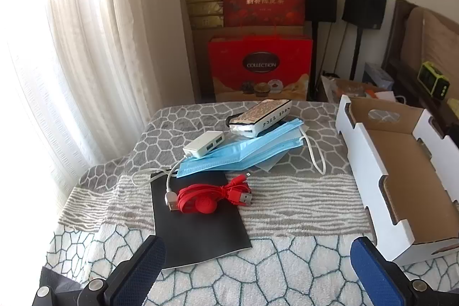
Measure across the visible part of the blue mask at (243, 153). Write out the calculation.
Real size: about 16.1 cm
Edge pixels: (179, 177), (300, 132)
Size in the image = sqrt((300 - 179)^2 + (177 - 132)^2) = 129 px
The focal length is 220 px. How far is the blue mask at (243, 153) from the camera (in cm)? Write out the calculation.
Distance = focal length * real size / size in the image = 220 * 16.1 / 129 = 27.5 cm
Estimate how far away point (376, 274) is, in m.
0.075
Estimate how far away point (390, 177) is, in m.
0.277
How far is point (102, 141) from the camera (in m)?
0.419
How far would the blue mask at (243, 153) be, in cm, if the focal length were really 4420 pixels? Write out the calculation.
Distance = focal length * real size / size in the image = 4420 * 16.1 / 129 = 551.6 cm
